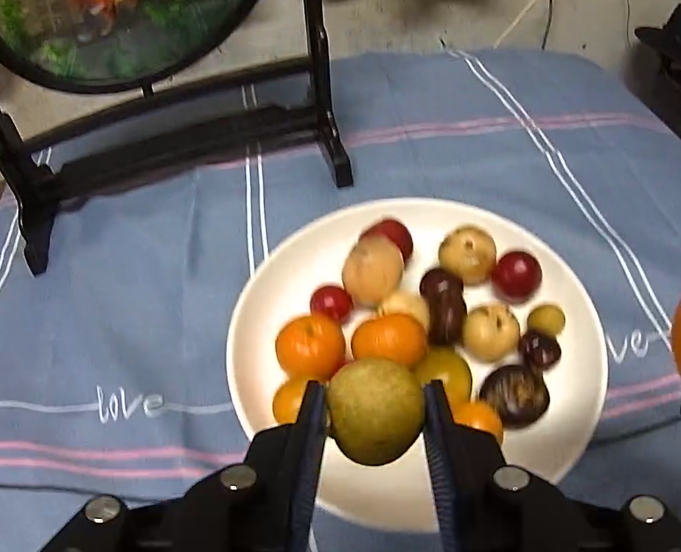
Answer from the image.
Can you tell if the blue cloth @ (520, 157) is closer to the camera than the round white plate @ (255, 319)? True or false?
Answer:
False
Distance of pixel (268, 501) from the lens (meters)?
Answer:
Roughly 0.077 meters
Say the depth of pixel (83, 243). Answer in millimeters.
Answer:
Roughly 414 millimeters
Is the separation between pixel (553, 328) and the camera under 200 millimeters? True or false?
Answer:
False
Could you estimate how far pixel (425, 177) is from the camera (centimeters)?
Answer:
Roughly 43.1 centimeters
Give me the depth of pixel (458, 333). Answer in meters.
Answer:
Roughly 0.283 meters
